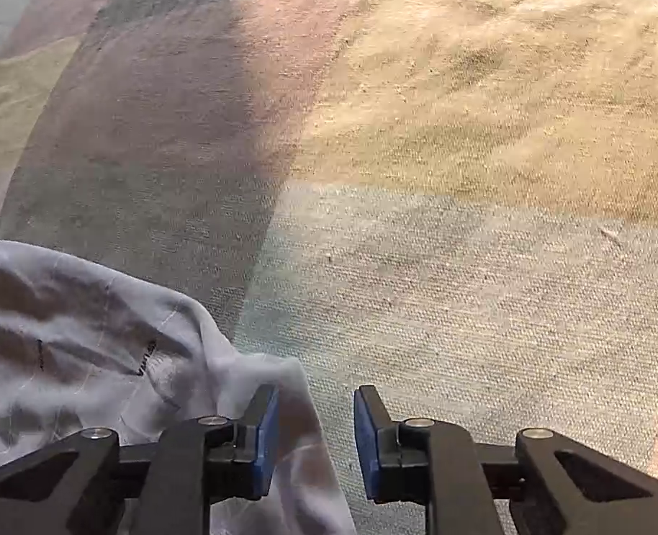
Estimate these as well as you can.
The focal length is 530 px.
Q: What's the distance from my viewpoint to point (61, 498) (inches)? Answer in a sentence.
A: The camera is separated from point (61, 498) by 2.5 in.
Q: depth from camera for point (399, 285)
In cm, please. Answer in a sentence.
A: The depth of point (399, 285) is 20.3 cm.
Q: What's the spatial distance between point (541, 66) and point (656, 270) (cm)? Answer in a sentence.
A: The distance from point (541, 66) to point (656, 270) is 9.9 cm.
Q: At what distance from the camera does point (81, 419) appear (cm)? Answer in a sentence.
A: In this image, the depth of point (81, 419) is roughly 24.7 cm.
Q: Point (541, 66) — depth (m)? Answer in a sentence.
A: From where the picture was taken, point (541, 66) is about 0.205 m away.
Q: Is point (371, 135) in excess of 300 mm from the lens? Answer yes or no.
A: No
